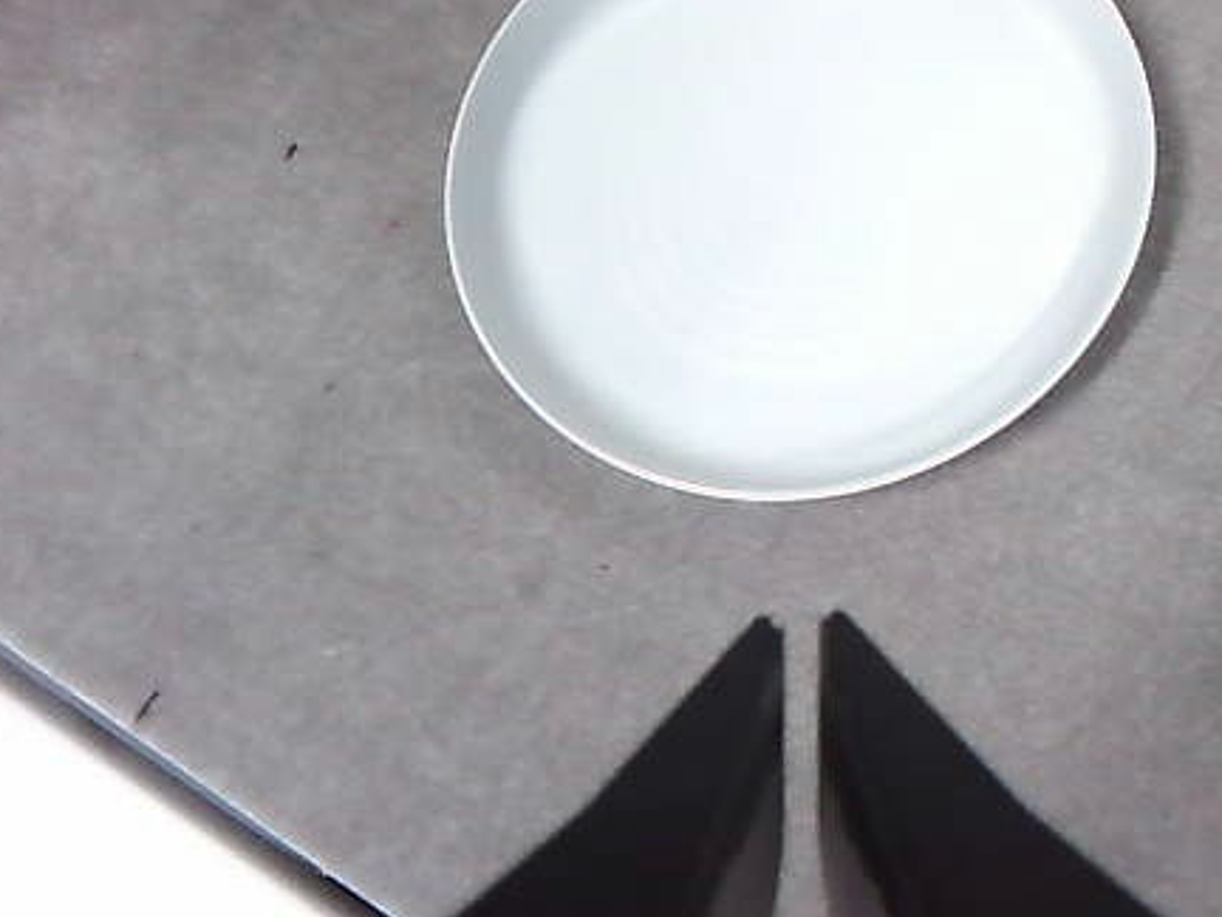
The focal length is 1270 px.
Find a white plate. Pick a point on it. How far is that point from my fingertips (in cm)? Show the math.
Where the fingertips would meet: pixel (804, 659), depth ≈ 12.3 cm
White plate: pixel (801, 174), depth ≈ 34.7 cm
Ahead = object depth − fingertip depth = 34.7 − 12.3 = 22.4 cm
Right of the fingertips ≈ 0.1 cm
Down from the fingertips ≈ -7.9 cm
Straight-line distance = √(ahead² + right² + down²) = √(22.4² + 0.1² + (-7.9)²) = 23.8 cm
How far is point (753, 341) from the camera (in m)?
0.332
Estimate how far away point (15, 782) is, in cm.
32.5
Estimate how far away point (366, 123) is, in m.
0.378
